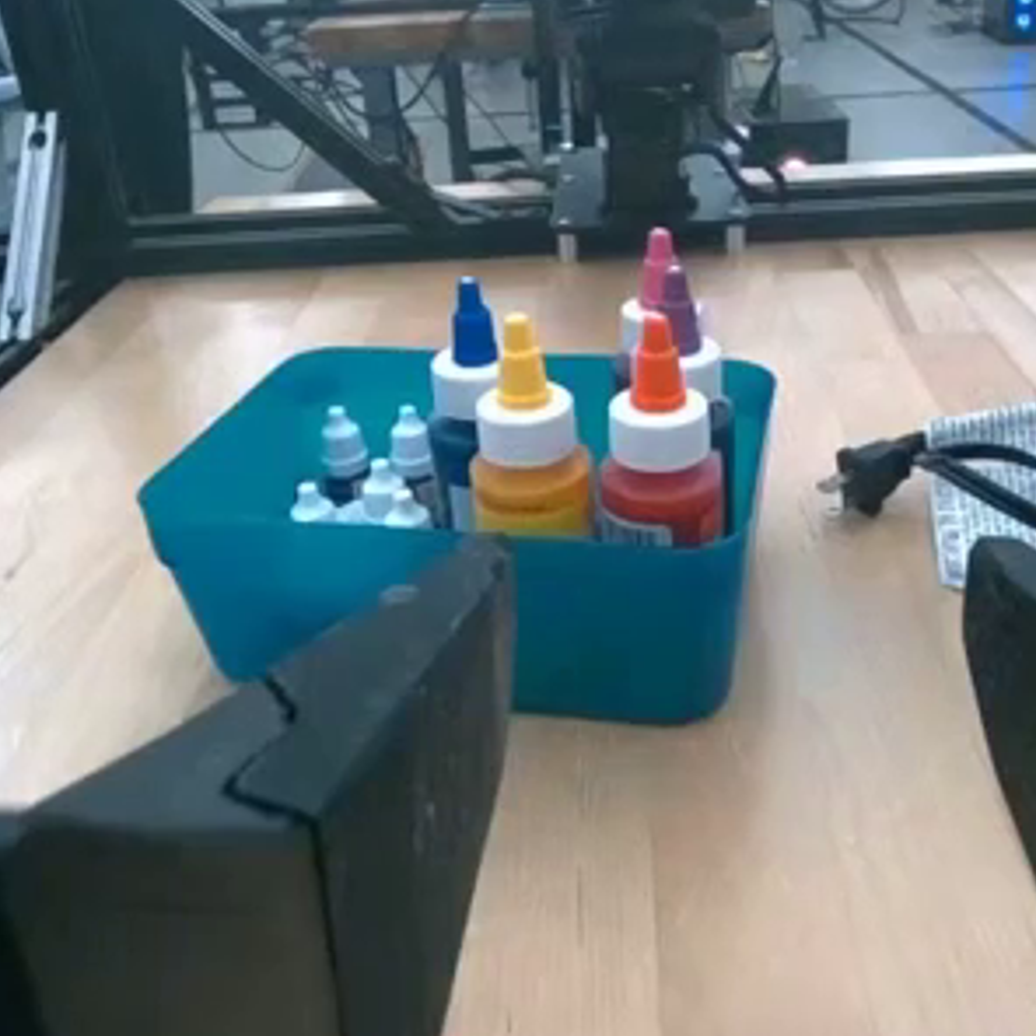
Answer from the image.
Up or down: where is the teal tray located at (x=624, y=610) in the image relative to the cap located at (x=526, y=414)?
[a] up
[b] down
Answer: [b]
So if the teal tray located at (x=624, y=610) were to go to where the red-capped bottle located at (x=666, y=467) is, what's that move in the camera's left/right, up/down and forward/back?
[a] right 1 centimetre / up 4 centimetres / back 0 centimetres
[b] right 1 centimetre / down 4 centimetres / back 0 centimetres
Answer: [a]
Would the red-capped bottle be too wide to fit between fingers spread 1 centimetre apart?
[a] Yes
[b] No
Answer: [a]
